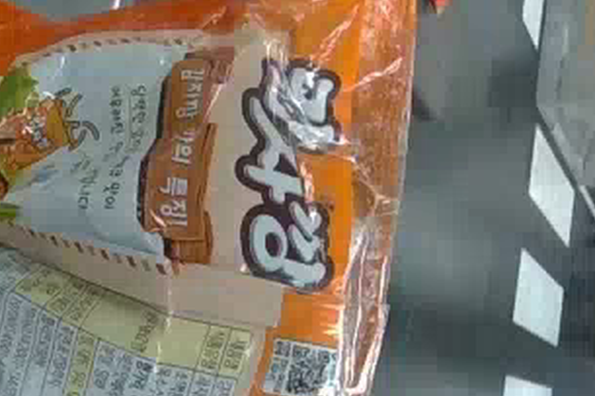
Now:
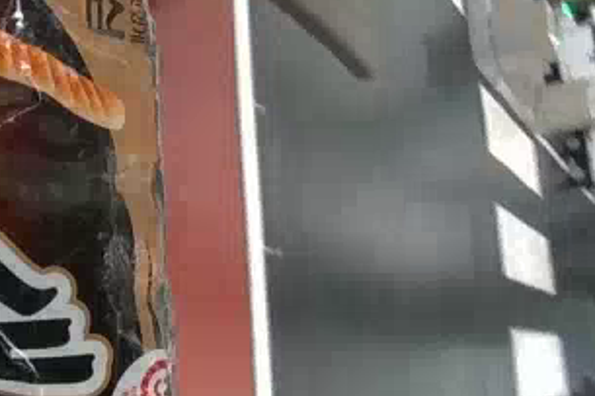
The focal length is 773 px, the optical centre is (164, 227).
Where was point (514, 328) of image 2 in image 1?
[509, 372]
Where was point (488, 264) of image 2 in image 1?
[500, 304]
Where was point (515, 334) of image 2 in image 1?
[509, 378]
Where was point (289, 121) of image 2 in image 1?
hidden
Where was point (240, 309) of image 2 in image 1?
hidden
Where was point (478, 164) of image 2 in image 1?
[515, 204]
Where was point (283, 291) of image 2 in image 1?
hidden
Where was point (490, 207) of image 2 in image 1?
[516, 248]
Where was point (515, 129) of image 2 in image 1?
[561, 176]
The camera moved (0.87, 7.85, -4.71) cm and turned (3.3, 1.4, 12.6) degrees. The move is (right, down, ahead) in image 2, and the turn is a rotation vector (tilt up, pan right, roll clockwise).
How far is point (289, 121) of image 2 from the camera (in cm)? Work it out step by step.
Same point in image 1: hidden, so can't triangulate
Estimated depth ≈ 301.7 cm
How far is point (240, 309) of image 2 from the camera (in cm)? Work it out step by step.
Same point in image 1: hidden, so can't triangulate
Estimated depth ≈ 256.5 cm
